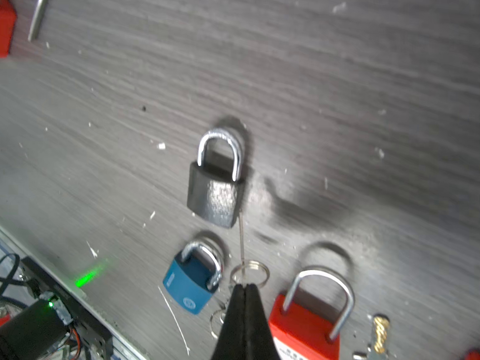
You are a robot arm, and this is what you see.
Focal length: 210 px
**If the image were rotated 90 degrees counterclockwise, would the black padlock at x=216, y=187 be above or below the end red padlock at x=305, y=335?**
below

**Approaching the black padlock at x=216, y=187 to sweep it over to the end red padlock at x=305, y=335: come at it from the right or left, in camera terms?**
left

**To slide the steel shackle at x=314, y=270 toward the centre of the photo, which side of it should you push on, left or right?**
right

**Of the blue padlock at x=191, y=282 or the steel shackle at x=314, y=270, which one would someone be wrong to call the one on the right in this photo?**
the blue padlock

